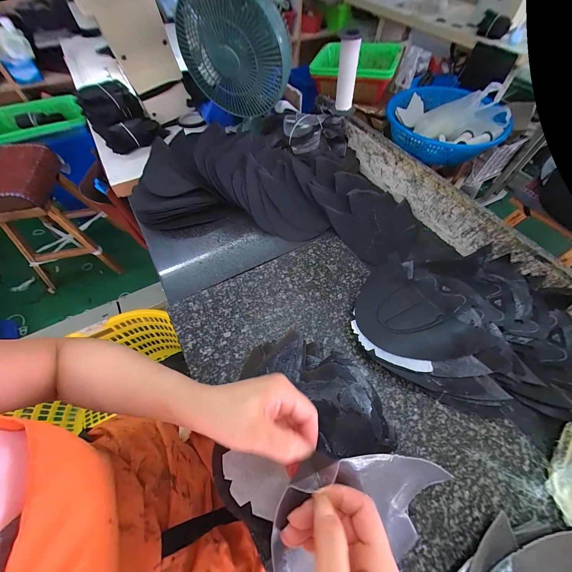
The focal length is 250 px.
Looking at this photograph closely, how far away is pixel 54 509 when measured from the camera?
0.557 ft

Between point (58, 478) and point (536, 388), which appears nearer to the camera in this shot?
point (58, 478)

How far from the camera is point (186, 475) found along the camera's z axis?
0.362m

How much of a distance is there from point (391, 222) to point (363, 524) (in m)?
0.482

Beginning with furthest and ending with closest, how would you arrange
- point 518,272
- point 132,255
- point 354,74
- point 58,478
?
1. point 132,255
2. point 354,74
3. point 518,272
4. point 58,478

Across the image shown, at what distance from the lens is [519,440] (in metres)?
0.321

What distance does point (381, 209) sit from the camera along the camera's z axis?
526 millimetres

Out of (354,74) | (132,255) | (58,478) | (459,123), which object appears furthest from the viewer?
(132,255)

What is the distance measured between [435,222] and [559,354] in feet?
0.954

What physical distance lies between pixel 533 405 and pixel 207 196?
63.4 centimetres

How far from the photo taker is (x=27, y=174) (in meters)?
0.979

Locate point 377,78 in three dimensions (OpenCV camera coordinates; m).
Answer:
(0.367, -0.835, 1.003)

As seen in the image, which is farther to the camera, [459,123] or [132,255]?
[132,255]

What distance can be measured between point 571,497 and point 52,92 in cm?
226.0

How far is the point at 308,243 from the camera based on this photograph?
49.4cm

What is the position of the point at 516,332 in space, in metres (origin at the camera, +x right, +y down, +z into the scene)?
(0.353, 0.071, 0.381)

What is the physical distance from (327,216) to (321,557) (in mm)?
474

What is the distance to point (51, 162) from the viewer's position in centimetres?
104.0

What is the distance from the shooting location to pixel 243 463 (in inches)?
10.90

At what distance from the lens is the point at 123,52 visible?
59.3 centimetres

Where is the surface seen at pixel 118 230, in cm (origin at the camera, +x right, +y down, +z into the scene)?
(-93.1, -31.0, 137.9)

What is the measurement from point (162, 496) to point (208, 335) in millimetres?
212
